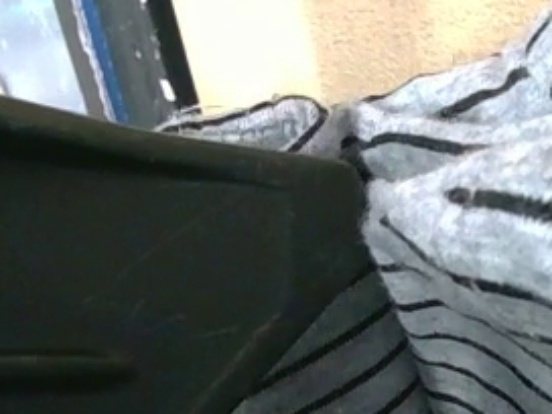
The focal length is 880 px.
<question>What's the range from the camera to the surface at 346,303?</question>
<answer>Around 10.7cm</answer>
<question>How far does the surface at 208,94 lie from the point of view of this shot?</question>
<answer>Around 22.3cm</answer>
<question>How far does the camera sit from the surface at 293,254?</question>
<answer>Around 9.6cm</answer>
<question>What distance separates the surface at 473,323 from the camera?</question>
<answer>Around 9.4cm</answer>
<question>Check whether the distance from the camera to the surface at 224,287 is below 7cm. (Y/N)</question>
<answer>N</answer>
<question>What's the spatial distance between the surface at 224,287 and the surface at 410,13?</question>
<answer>Around 5.0cm</answer>
